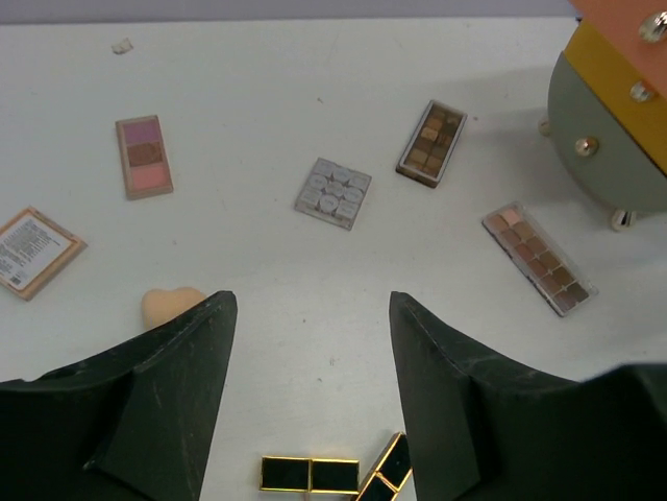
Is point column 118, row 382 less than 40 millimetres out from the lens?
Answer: no
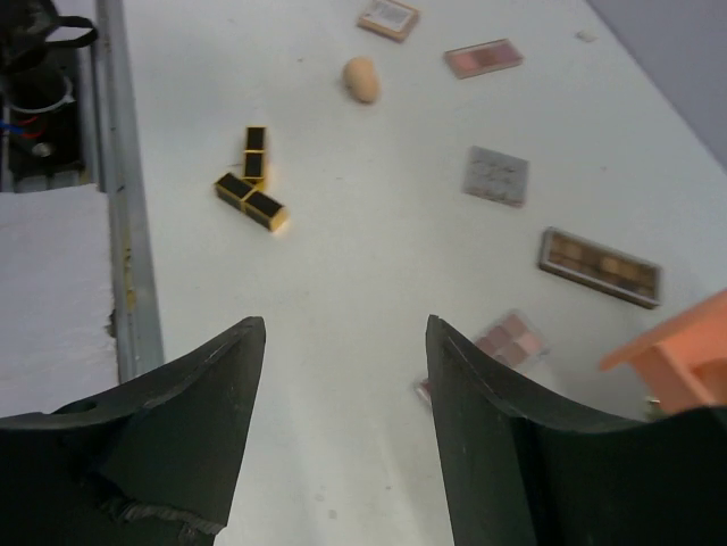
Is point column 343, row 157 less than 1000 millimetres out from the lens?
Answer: yes
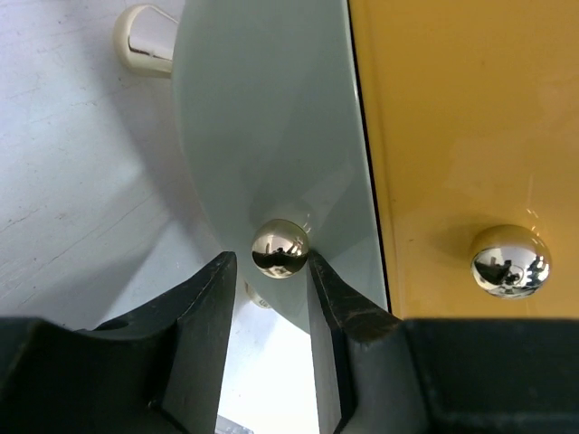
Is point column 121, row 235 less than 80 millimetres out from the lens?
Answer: no
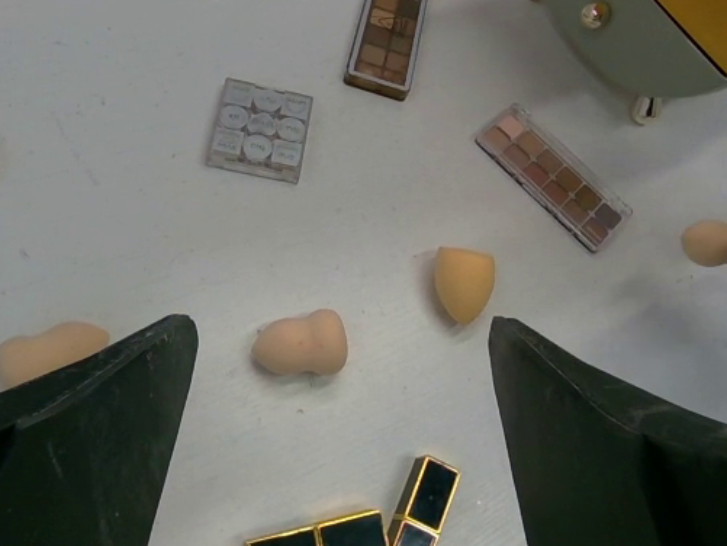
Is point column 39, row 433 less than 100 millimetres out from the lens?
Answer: yes
